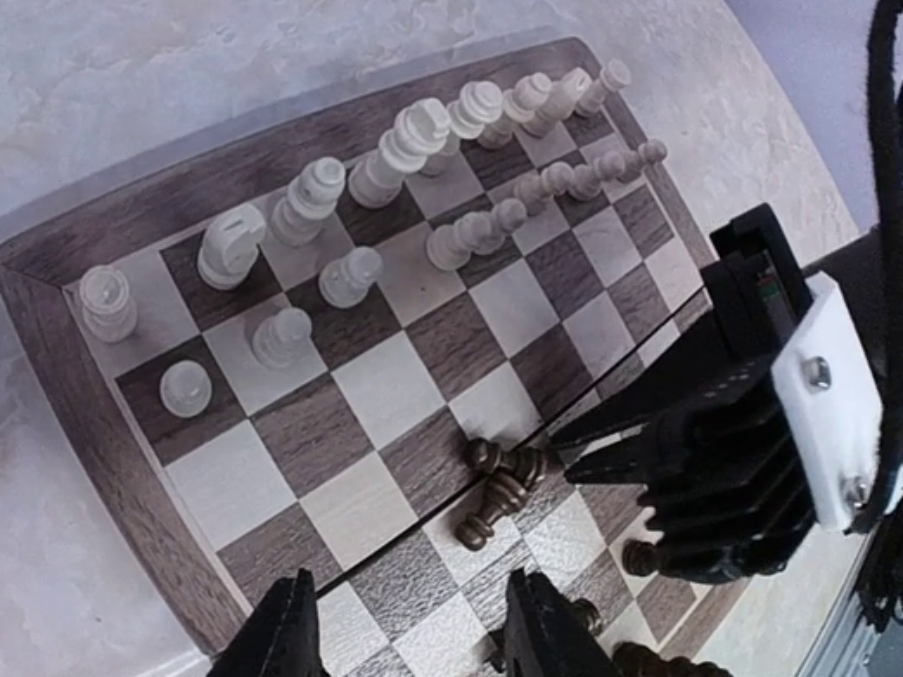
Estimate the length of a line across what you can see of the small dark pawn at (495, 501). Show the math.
Real size: about 2.8 cm
Edges: (459, 539), (516, 481)
Apparent size = sqrt((516 - 459)^2 + (539 - 481)^2) = 81 px
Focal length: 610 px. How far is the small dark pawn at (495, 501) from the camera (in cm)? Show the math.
Distance from the camera = focal length * real size / apparent size = 610 * 2.8 / 81 = 21.1 cm
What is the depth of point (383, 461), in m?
0.20
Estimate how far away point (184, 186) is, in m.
0.19
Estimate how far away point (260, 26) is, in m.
0.25
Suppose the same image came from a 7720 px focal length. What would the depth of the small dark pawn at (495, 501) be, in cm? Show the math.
Distance from the camera = focal length * real size / apparent size = 7720 * 2.8 / 81 = 266.9 cm
